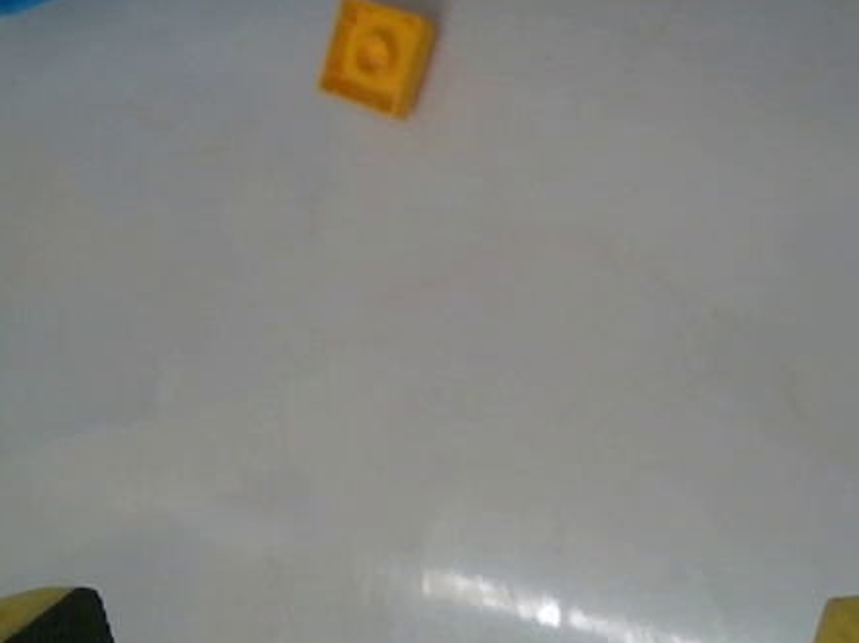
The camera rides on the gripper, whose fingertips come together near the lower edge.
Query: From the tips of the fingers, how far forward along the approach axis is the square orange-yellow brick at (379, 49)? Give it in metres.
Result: Around 0.194 metres forward.
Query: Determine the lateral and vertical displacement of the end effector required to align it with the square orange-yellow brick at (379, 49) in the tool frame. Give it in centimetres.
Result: It's 2.5 centimetres to the left and 4.9 centimetres up in the gripper's frame.
